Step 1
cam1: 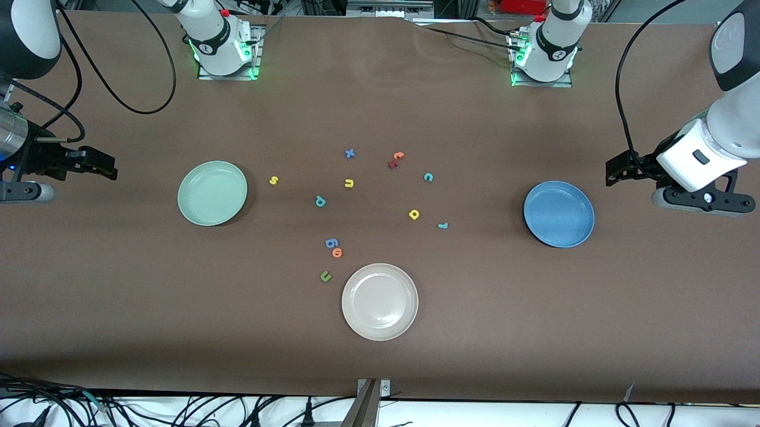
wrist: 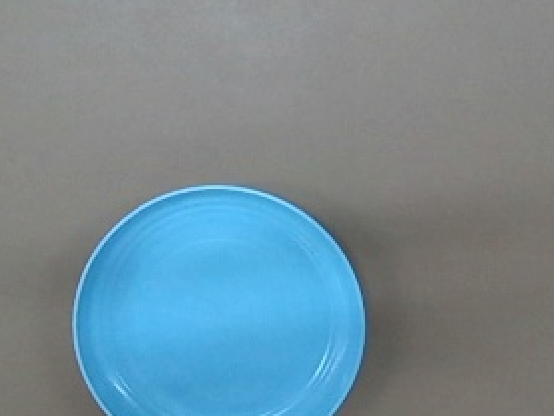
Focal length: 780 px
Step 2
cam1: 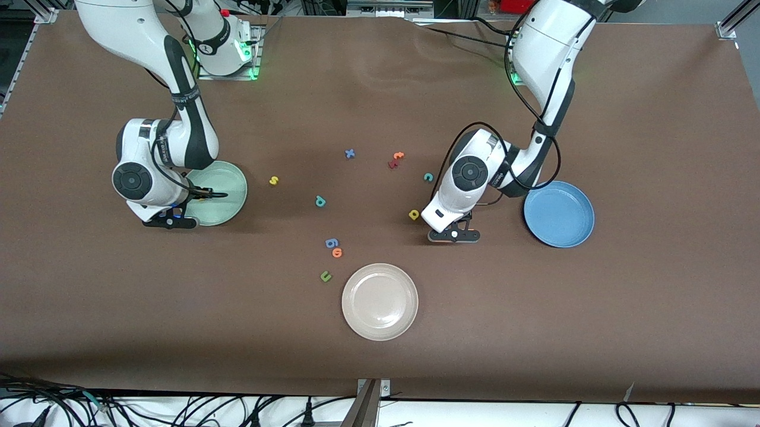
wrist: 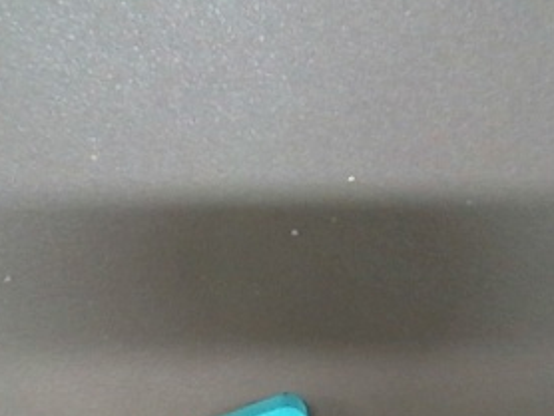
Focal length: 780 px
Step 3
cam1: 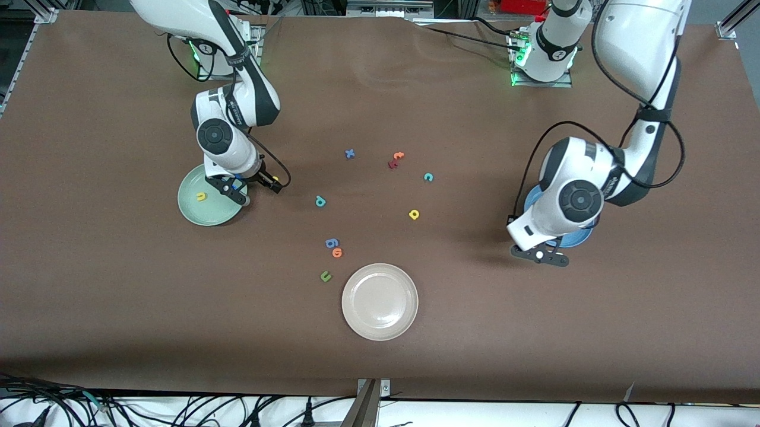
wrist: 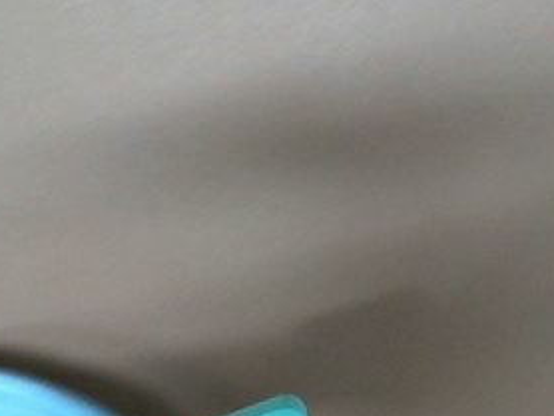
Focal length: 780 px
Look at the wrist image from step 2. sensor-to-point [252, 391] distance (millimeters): 152
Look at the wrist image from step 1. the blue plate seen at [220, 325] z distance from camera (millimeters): 539
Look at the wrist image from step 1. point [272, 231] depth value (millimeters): 528
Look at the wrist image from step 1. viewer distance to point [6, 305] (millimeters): 540
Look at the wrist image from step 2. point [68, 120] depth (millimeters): 146
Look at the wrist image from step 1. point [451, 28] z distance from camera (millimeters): 519
